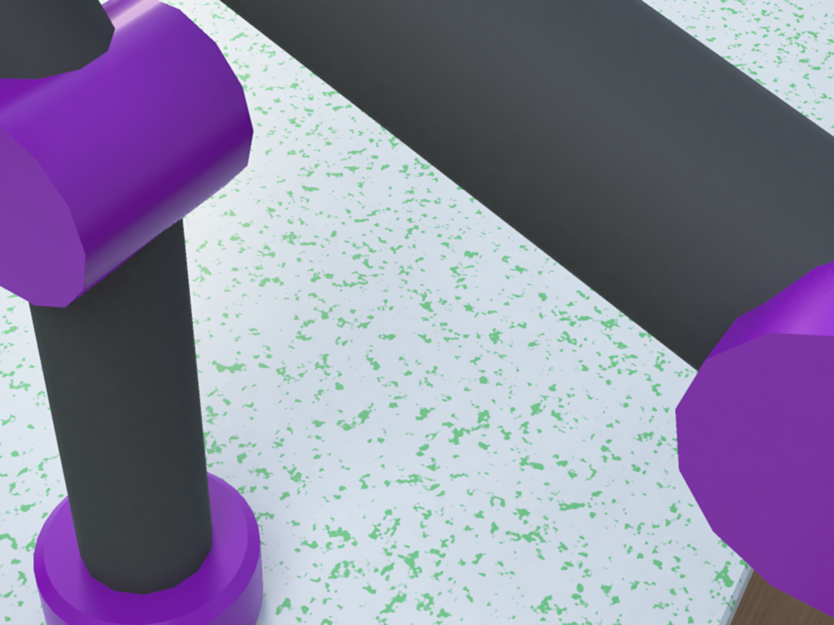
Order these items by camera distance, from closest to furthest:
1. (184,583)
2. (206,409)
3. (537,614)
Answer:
(184,583) < (537,614) < (206,409)

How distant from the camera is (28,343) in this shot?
57.8 centimetres

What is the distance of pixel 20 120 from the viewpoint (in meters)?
0.315

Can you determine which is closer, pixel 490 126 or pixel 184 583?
pixel 490 126

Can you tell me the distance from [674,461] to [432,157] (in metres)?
0.333

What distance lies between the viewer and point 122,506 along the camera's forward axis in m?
0.417

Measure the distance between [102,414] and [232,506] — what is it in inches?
3.80

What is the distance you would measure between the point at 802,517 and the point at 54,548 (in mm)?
307

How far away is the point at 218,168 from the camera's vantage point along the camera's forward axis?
1.169 feet

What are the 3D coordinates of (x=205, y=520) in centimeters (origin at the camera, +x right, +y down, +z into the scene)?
(-6.8, 6.7, 44.8)

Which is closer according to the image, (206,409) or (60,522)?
(60,522)

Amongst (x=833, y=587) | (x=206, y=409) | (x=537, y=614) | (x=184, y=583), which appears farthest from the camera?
(x=206, y=409)

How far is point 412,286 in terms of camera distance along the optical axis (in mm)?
614

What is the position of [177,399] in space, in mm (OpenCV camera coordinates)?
(-69, 25, 398)

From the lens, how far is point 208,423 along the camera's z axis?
21.62 inches

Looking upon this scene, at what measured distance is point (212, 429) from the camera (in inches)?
21.53

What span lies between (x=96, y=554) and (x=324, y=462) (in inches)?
4.69

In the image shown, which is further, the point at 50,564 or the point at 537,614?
the point at 537,614

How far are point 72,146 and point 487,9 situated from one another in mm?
132

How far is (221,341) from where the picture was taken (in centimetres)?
58.3

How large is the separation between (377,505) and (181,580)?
9.6cm

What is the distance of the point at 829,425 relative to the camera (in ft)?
0.655

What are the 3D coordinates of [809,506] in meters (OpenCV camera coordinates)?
(0.060, 0.030, 0.211)
